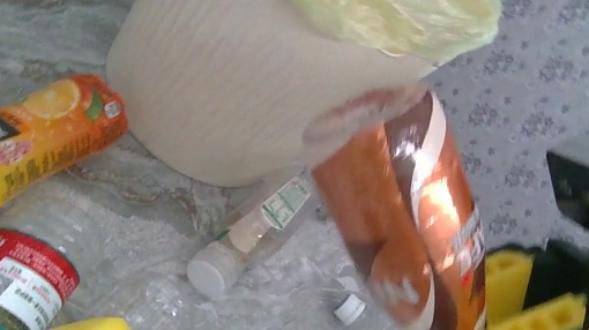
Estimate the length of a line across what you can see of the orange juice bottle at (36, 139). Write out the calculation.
Actual size ≈ 5.2 cm
Edge pixels: (17, 104), (55, 171)
Apparent size = √((55 - 17)² + (171 - 104)²) = 77 px
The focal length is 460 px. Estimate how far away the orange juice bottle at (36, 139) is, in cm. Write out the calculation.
Depth = focal length × actual size / apparent size = 460 × 5.2 / 77 = 31.1 cm
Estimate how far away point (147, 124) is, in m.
0.42
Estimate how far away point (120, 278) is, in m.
0.36
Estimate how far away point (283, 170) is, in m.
0.49
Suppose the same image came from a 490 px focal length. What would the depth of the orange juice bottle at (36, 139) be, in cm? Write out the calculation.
Depth = focal length × actual size / apparent size = 490 × 5.2 / 77 = 33.1 cm
